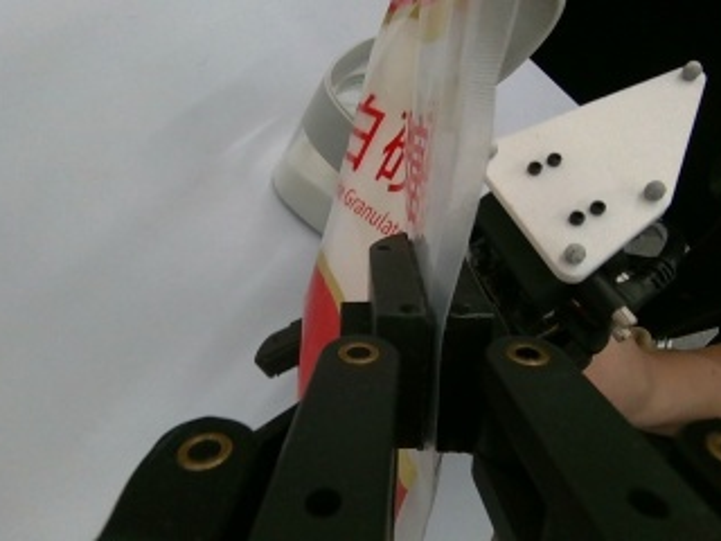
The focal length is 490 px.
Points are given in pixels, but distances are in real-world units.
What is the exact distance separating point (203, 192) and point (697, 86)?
10.10 inches

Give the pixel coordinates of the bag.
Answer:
[415,201]

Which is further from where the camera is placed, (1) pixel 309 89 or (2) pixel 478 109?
(1) pixel 309 89

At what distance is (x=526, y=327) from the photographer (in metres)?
0.177

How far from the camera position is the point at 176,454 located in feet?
0.191

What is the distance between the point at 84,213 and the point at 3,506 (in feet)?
0.485

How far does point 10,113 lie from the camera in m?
0.275

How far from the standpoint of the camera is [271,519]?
0.048 metres

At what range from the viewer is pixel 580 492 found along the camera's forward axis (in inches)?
1.96

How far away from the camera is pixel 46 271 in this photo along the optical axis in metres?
0.254

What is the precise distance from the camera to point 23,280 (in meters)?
0.248

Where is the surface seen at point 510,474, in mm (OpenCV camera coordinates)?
(23, 31, 73)

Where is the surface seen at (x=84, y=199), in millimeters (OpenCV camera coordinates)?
(-156, -40, 275)

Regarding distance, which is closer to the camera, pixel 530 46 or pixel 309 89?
pixel 530 46

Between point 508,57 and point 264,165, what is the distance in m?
0.167

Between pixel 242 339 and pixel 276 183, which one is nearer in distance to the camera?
pixel 242 339

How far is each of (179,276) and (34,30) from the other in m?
0.180

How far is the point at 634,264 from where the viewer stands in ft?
0.494
